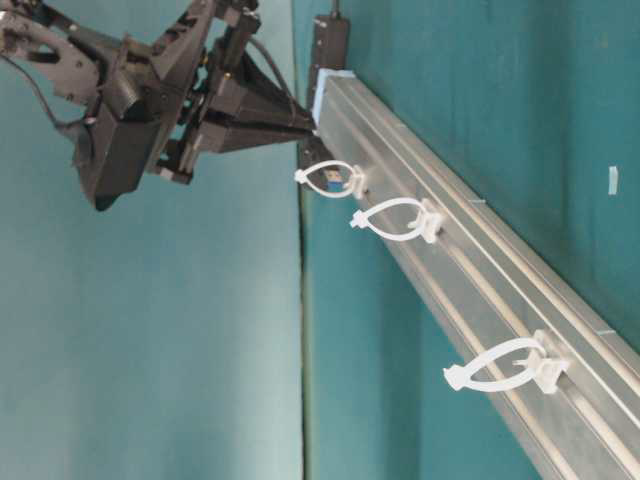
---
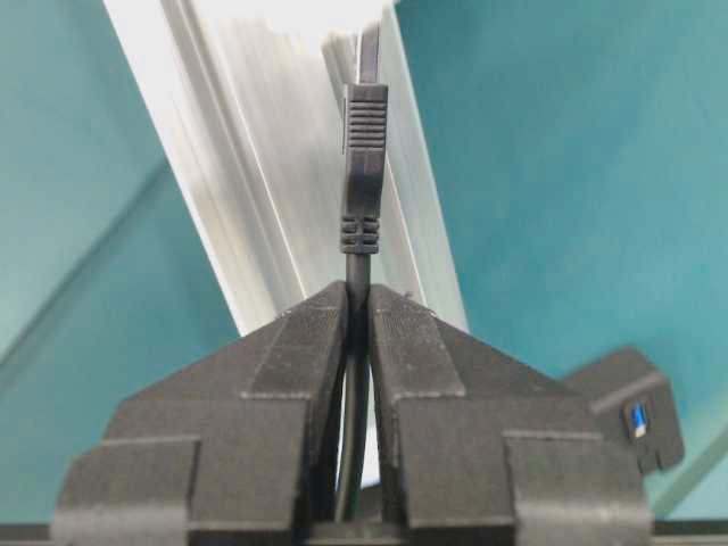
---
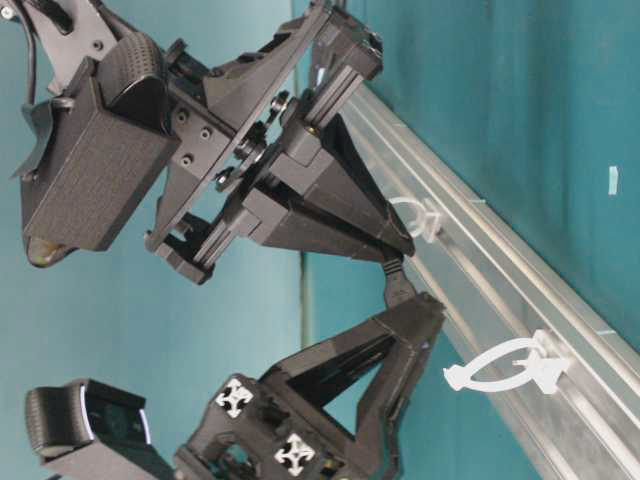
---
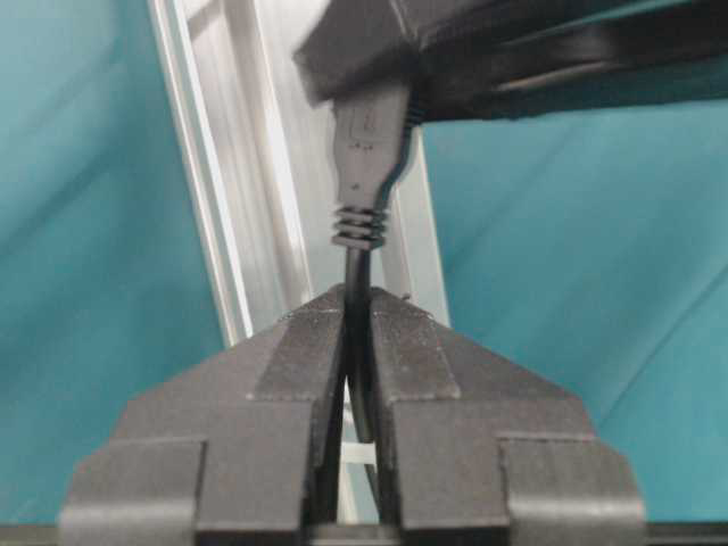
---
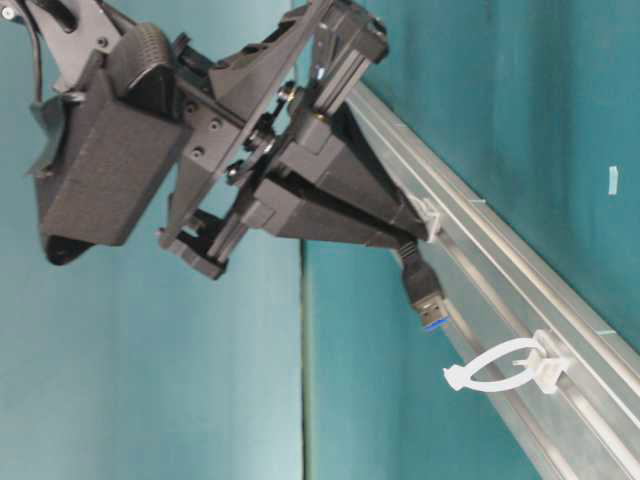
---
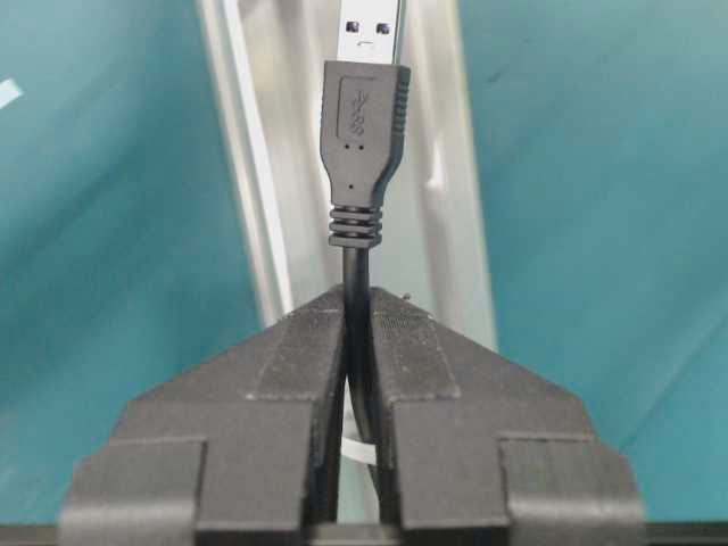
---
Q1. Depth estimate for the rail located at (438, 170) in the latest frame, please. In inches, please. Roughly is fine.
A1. 8 in

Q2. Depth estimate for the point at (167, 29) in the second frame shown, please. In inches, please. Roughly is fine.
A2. 7 in

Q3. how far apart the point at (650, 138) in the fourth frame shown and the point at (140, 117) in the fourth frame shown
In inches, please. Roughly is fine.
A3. 7 in

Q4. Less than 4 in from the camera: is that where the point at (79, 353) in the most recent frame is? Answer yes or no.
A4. no

